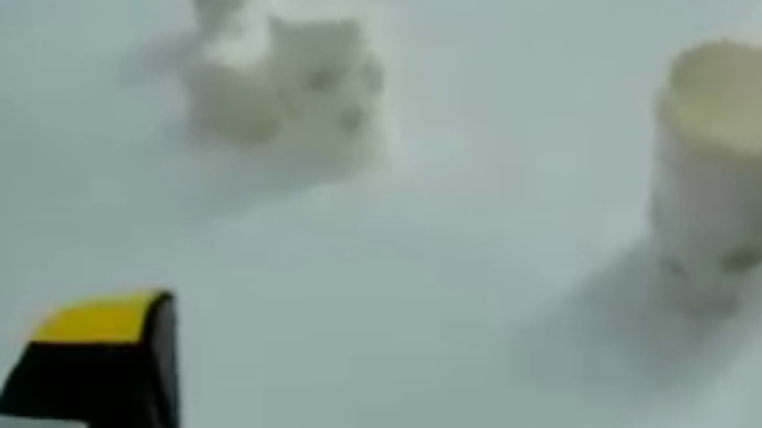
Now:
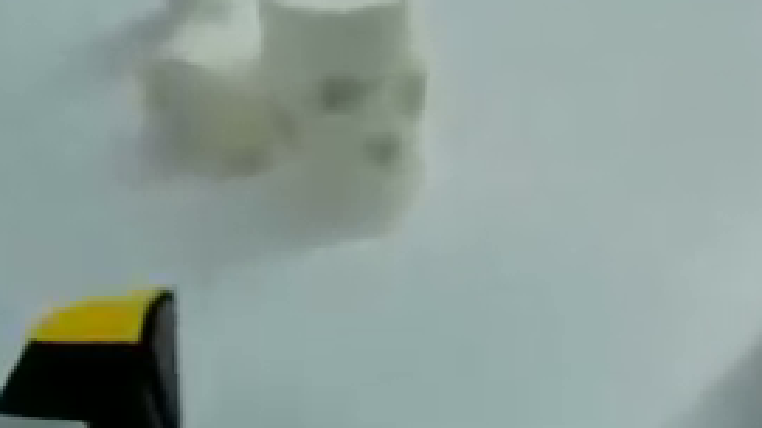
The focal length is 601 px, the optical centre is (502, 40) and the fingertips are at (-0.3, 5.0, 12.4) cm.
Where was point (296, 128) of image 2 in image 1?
[293, 107]
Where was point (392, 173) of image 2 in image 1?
[360, 135]
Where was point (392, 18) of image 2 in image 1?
[355, 27]
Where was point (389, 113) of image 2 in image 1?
[357, 92]
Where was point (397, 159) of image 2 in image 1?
[364, 125]
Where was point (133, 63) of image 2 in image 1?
[171, 72]
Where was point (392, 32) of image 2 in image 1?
[356, 36]
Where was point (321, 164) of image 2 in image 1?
[310, 132]
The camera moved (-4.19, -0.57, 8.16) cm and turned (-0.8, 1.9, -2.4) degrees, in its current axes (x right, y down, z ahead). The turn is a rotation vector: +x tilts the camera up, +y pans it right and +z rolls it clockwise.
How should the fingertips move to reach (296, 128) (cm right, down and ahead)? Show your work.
Match in image 1: (293, 107)
Lens distortion: small
Corrected for the turn = (293, 107) rotated by (0.8, -1.9, 2.4) degrees = (268, 90)
Shift in y = 90 - 128 = -38 px
Pixels from centre = 90 - 40 = 50 px
Depth = (focal length * move down - pixels from centre * move ahead) / shift = (601 * (-0.57) - 50 * 8.16) / (-38) = (-342.57 - 408) / (-38) = -750.57 / (-38) = 19.8 cm
Right of the camera: about -7.1 cm
Down from the camera: about 3.0 cm
Offset = (right, down, depth) - fingertips = (-7.1, 3.0, 19.8) - (-0.3, 5.0, 12.4) = (-6.8, -2.0, 7.4) cm
Would the fingertips close on that exact spot? no
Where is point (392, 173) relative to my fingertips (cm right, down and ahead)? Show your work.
Match in image 1: (360, 135)
Lens distortion: small
Corrected for the turn = (360, 135) rotated by (0.8, -1.9, 2.4) degrees = (335, 121)
Shift in x = 335 - 392 = -57 px
Pixels from centre = 335 - 502 = -167 px
Depth = (focal length * move right - pixels from centre * move ahead) / shift = (601 * (-4.19) - (-167) * 8.16) / (-57) = (-2518.19 - (-1362.72)) / (-57) = -1155.47 / (-57) = 20.3 cm
Right of the camera: about -3.9 cm
Down from the camera: about 4.6 cm
Offset = (right, down, depth) - fingertips = (-3.9, 4.6, 20.3) - (-0.3, 5.0, 12.4) = (-3.6, -0.4, 7.9) cm
Would the fingertips close on that exact spot? no
